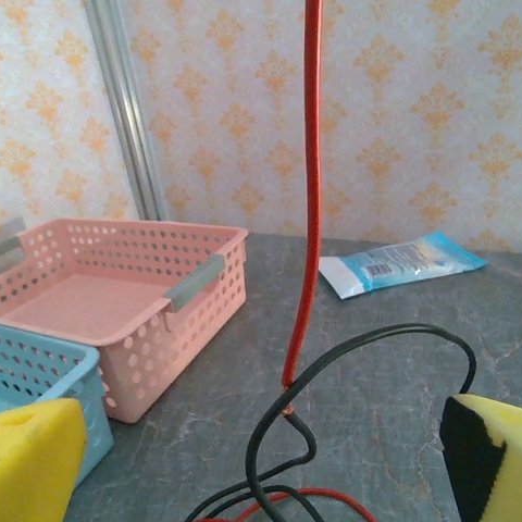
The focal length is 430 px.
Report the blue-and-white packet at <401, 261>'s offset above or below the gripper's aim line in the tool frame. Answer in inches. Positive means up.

-5.4

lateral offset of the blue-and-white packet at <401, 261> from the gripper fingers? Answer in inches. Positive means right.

+6.4

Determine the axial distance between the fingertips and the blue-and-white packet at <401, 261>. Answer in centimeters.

36.8

